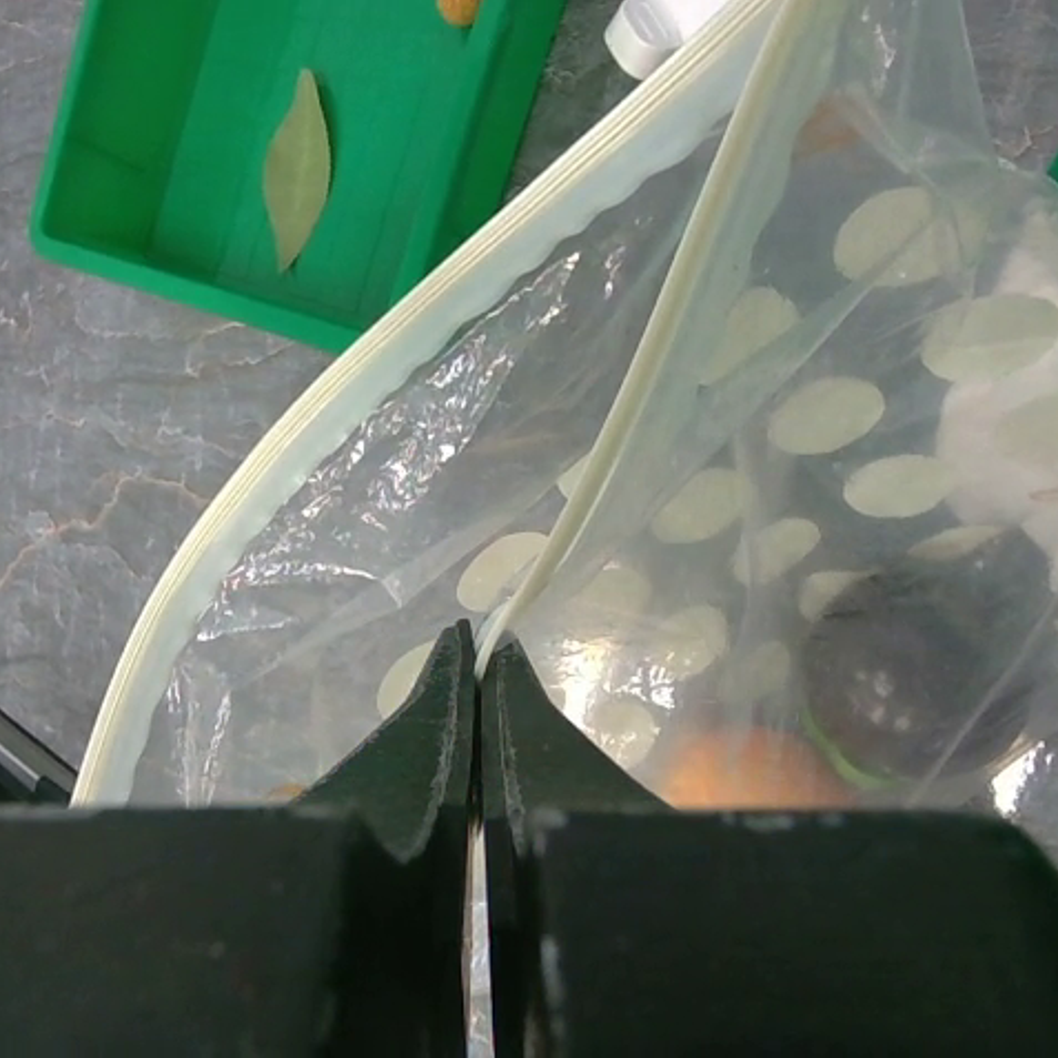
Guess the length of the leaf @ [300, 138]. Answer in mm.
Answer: 102 mm.
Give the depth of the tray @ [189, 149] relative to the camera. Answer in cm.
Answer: 47.6 cm.
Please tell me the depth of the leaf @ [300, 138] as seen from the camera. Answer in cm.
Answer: 43.7 cm.
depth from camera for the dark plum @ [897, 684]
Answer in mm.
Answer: 286 mm.
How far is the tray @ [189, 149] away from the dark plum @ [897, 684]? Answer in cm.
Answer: 44.1 cm.
